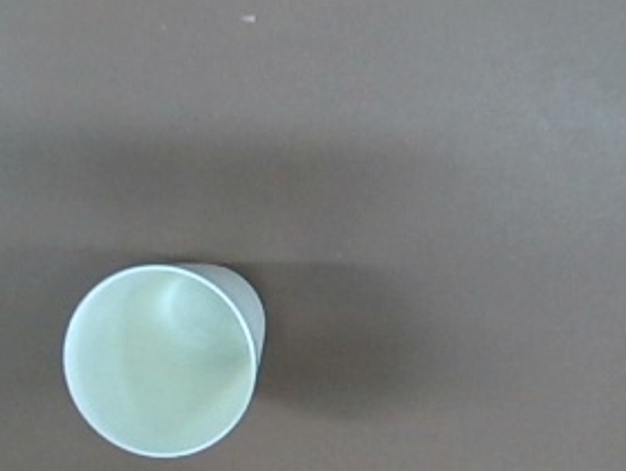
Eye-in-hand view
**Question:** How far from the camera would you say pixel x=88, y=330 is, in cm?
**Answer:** 35.7 centimeters.

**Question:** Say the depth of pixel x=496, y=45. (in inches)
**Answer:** 15.3 inches.

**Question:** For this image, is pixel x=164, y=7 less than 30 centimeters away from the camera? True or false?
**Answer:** False.

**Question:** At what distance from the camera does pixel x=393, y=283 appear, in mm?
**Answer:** 406 millimeters.

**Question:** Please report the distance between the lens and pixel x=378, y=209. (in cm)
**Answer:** 40.3 centimeters.

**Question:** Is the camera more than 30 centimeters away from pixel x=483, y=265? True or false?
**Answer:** True.

